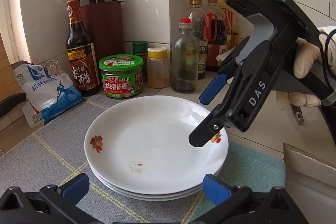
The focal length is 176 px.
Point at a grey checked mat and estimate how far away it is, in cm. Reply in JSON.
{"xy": [31, 164], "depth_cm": 24.3}
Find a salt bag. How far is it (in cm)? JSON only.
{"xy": [54, 91], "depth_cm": 33.4}
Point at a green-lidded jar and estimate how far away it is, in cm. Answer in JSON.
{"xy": [120, 77], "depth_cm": 35.6}
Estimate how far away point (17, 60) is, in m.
0.38
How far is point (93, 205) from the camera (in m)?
0.19
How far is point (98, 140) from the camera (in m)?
0.23
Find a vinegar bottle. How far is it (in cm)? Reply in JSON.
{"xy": [79, 53], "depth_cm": 34.6}
